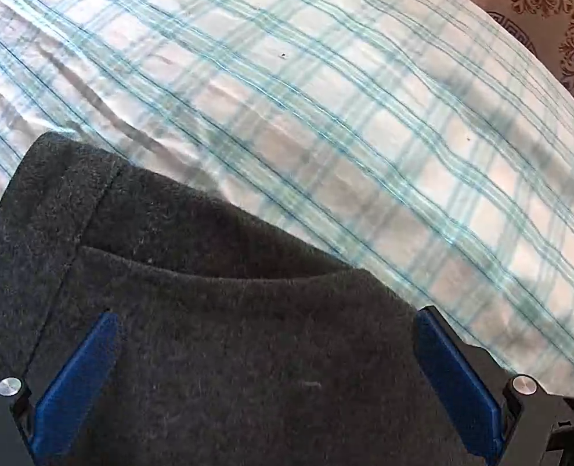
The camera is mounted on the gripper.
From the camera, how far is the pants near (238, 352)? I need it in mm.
117

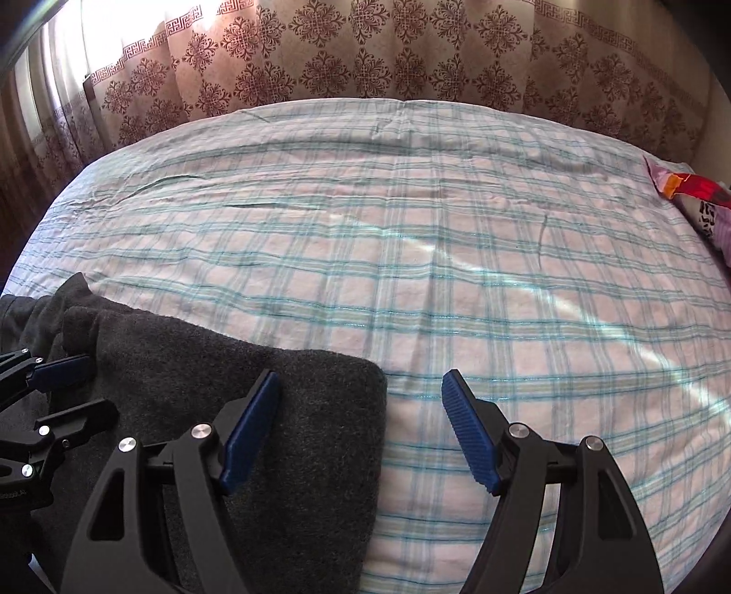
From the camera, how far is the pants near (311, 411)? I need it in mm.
103

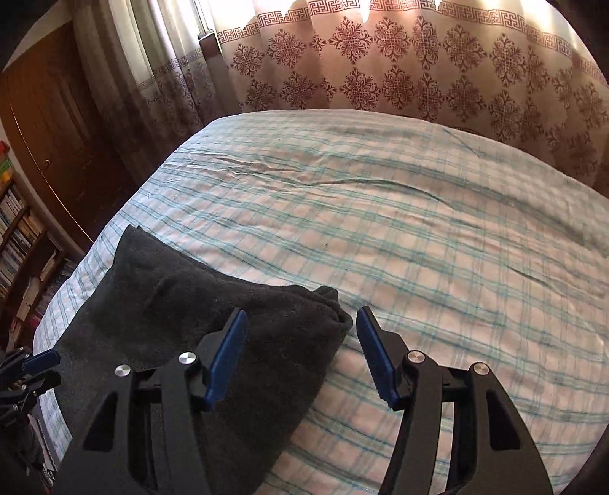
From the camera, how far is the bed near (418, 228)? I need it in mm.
233

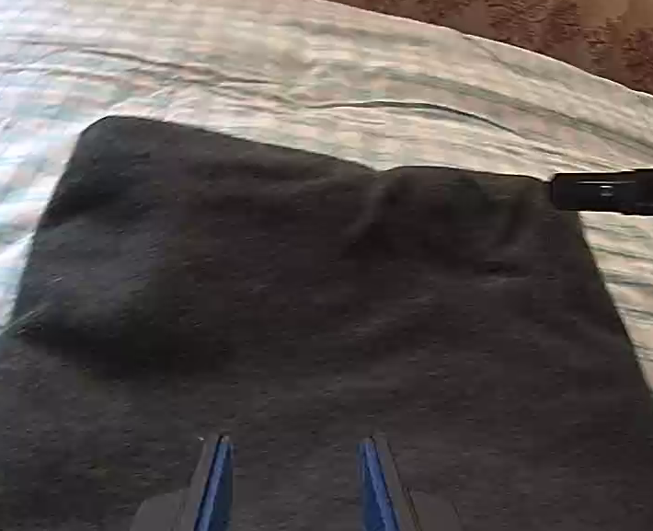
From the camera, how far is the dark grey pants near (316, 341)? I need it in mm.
211

